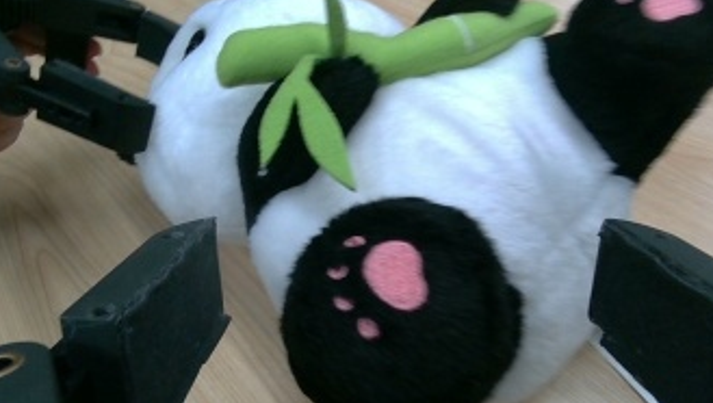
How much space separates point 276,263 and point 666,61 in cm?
12.3

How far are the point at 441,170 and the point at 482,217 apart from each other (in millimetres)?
17

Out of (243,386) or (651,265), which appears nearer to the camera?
(651,265)

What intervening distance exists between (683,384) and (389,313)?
2.25 inches

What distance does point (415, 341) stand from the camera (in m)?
0.105

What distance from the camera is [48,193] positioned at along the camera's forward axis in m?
0.302

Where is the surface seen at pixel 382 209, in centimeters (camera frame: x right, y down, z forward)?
(0.7, 0.2, 11.8)

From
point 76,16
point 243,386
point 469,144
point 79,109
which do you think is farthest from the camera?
point 76,16

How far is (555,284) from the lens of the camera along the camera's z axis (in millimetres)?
135

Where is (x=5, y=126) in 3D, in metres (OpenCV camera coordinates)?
(-0.164, -0.035, 0.224)

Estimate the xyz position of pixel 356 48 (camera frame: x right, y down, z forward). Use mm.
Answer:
(0, -47, 146)

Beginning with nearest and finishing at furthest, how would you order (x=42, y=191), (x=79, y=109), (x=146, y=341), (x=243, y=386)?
(x=146, y=341)
(x=79, y=109)
(x=243, y=386)
(x=42, y=191)

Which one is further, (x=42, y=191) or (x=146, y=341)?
(x=42, y=191)

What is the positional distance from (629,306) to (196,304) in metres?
0.078

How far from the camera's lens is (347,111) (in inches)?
5.50

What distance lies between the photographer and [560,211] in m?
0.135

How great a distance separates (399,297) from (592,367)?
0.397ft

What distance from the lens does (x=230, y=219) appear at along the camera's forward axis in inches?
7.28

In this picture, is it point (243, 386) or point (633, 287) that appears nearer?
point (633, 287)

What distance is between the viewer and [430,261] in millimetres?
111

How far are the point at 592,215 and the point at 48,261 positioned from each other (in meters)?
0.273

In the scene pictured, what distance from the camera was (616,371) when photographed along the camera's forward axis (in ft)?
0.592

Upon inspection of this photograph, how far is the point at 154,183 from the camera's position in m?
0.200
